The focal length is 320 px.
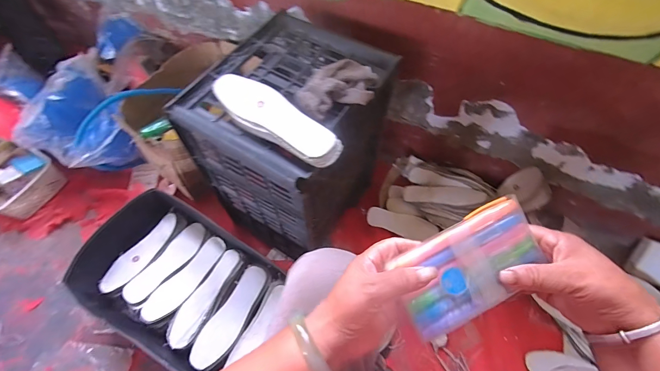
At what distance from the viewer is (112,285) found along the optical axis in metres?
0.739

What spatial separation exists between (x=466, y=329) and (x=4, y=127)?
1.389 m

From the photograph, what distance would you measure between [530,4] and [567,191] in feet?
1.701

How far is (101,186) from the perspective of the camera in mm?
992

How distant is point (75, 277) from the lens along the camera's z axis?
681 mm

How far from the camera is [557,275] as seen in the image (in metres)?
0.269

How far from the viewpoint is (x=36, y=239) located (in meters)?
0.900

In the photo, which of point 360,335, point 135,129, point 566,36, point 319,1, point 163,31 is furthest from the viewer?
point 163,31

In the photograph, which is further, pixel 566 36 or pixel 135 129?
pixel 135 129

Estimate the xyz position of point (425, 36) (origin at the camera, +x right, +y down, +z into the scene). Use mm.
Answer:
(201, -314, 668)

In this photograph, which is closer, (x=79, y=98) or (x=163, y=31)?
(x=79, y=98)

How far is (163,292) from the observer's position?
0.730 metres

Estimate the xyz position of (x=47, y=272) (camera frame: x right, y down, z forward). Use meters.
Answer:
(-0.792, 0.243, 0.885)

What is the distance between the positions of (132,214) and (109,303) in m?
0.207

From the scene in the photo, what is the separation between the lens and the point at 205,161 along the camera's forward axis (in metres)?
0.621

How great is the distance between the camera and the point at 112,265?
761 millimetres

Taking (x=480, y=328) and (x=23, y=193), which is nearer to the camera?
(x=480, y=328)

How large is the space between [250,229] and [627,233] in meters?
1.023

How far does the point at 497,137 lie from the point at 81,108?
1.076 metres

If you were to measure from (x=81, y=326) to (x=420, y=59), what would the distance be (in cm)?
103.7

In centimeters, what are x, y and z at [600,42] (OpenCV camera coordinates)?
(46.1, -24.3, 53.9)

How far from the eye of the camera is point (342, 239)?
2.930 ft

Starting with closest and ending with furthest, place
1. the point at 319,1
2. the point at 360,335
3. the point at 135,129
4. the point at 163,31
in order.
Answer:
the point at 360,335 → the point at 319,1 → the point at 135,129 → the point at 163,31
